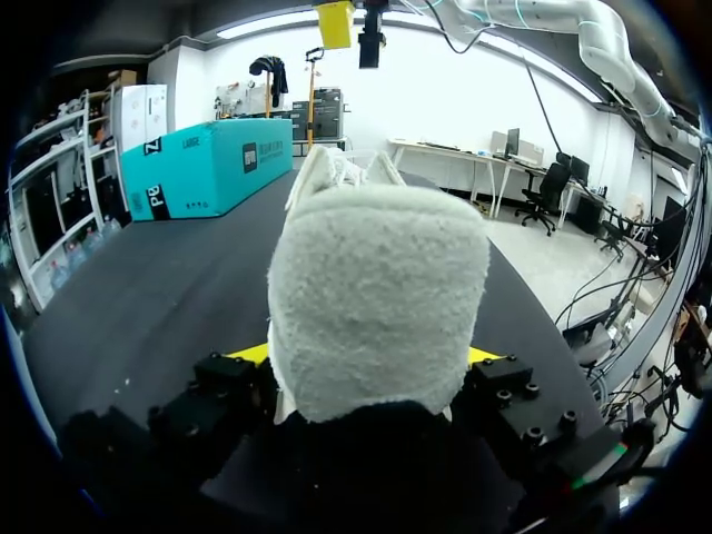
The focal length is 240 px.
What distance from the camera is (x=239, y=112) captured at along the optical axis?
251.7 cm

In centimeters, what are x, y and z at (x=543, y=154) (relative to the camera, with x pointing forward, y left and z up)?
(276.1, -298.7, 175.5)

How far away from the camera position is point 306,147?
2771mm

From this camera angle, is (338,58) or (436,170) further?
(436,170)

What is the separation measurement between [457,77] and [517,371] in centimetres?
357.1

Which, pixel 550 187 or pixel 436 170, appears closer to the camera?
pixel 550 187

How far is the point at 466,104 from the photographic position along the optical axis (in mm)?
2488

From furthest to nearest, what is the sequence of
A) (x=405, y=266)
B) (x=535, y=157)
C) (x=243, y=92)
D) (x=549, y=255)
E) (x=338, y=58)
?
1. (x=535, y=157)
2. (x=243, y=92)
3. (x=338, y=58)
4. (x=549, y=255)
5. (x=405, y=266)

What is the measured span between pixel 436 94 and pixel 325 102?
1.477 meters

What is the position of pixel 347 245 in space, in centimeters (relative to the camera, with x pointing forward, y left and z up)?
(5.3, 0.4, 0.3)

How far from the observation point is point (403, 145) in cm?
231.1

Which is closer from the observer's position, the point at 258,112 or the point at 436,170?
the point at 258,112

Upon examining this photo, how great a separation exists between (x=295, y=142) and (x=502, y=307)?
2767mm

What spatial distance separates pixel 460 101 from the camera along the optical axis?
247.7 cm

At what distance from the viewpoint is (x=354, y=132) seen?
2734mm

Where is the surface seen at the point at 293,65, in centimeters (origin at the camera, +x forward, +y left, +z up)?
(209.9, 90.2, 245.7)

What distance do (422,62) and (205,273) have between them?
341.3 centimetres

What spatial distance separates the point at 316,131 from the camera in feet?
7.911

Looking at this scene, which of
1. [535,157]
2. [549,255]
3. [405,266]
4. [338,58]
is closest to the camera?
[405,266]

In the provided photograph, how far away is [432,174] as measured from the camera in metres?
3.170

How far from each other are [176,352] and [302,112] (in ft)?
9.331

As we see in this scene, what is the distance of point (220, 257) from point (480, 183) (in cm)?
364.5

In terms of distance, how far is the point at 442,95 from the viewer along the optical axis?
244.7 cm
